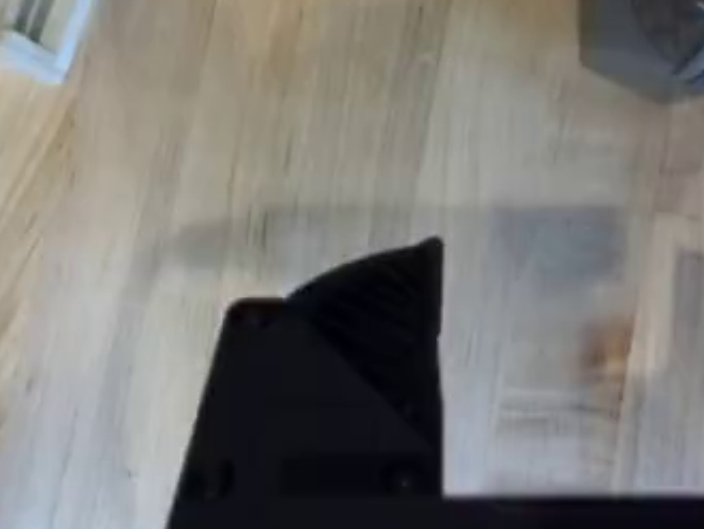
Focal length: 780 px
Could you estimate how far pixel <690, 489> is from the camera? 283 millimetres, roughly.
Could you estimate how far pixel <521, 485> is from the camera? 291 millimetres, roughly.
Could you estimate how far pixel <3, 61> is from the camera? 295 millimetres, roughly.
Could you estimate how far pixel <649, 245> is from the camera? 288 millimetres, roughly.
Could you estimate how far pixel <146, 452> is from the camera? 309 millimetres, roughly.
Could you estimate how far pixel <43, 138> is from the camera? 319 millimetres, roughly.
